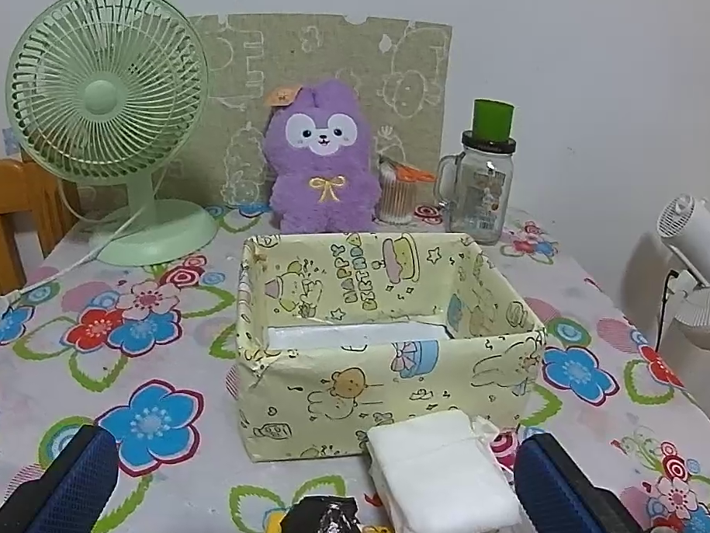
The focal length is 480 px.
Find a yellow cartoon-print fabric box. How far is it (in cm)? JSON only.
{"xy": [386, 363], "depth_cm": 26.4}
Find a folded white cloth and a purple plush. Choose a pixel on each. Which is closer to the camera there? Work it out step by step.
Folded white cloth: pixel (436, 481), depth ≈ 24.1 cm
Purple plush: pixel (320, 165), depth ≈ 56.8 cm
Compare the depths: 24.1 < 56.8
Closer: folded white cloth
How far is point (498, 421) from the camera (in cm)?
31.3
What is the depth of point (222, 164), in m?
0.678
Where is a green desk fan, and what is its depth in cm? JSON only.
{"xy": [110, 123], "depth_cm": 41.8}
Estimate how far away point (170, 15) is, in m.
0.392
